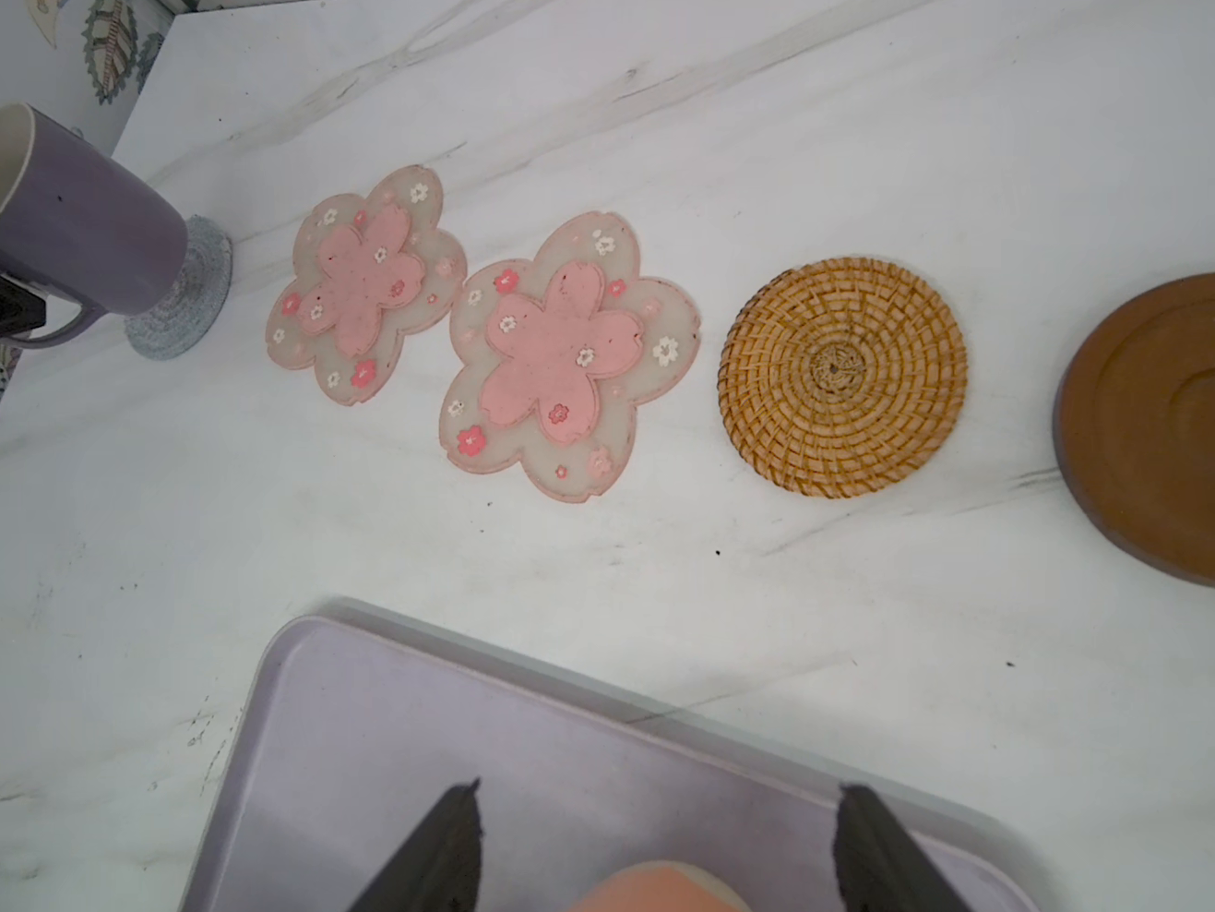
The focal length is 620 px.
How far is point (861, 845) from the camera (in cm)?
8.5
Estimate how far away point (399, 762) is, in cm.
30.9
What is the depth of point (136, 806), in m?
0.363
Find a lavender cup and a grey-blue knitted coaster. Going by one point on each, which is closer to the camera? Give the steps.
Lavender cup: at (69, 219), depth ~ 35.5 cm
Grey-blue knitted coaster: at (189, 294), depth ~ 45.2 cm
Compare the depths: 35.5 < 45.2
Closer: lavender cup
